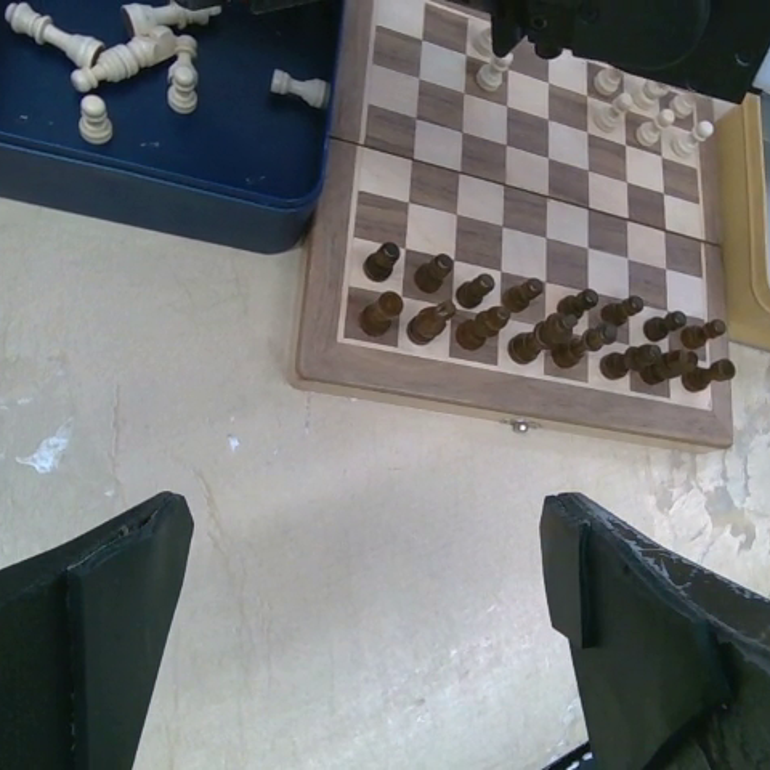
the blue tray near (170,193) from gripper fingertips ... 24.9 cm
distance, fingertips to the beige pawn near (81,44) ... 34.7 cm
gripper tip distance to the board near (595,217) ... 35.7 cm
